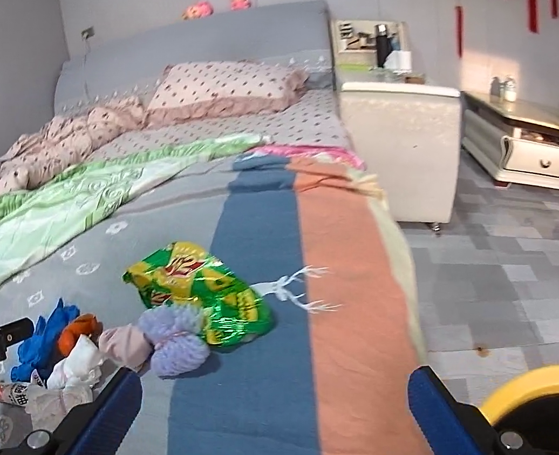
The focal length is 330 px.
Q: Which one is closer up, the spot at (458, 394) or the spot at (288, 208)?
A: The spot at (288, 208)
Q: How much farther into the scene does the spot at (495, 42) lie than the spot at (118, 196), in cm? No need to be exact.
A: Around 100 centimetres
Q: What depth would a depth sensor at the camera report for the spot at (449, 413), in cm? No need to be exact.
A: Around 7 centimetres
